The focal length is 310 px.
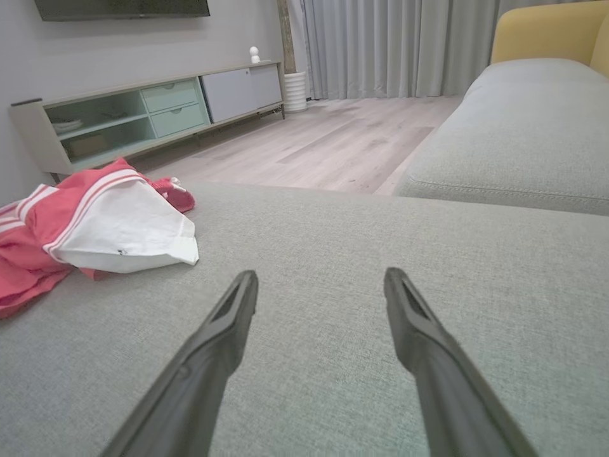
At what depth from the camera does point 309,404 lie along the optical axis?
16.4cm

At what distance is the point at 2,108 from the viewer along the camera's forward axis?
5.413 ft

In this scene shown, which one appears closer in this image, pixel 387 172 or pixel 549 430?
pixel 549 430

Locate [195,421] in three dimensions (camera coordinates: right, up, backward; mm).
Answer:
(-23, -40, -63)

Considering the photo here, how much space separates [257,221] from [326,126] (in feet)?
7.853

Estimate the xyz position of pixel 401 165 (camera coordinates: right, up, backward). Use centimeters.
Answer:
(49.2, 31.6, -159.6)

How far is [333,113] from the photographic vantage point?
3.090 m

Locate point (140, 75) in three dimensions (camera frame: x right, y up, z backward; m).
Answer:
(-1.112, 1.034, -2.222)

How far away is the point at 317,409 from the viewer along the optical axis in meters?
0.161

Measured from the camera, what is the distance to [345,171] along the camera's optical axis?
5.321 ft

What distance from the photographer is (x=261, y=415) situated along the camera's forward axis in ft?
0.537

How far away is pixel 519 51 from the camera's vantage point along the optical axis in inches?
84.86

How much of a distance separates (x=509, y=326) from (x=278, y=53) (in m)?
3.638

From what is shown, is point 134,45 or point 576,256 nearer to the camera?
point 576,256

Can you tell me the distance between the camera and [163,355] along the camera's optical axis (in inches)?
8.35

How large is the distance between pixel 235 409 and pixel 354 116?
115.73 inches

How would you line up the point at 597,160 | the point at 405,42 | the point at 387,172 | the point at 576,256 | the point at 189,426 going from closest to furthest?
the point at 189,426
the point at 576,256
the point at 597,160
the point at 387,172
the point at 405,42

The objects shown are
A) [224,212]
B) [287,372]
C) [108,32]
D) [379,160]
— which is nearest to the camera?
[287,372]

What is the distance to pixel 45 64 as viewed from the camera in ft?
5.845

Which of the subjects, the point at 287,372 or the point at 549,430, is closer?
the point at 549,430

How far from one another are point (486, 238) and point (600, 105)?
75.9 centimetres

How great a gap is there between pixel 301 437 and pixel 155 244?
9.12 inches
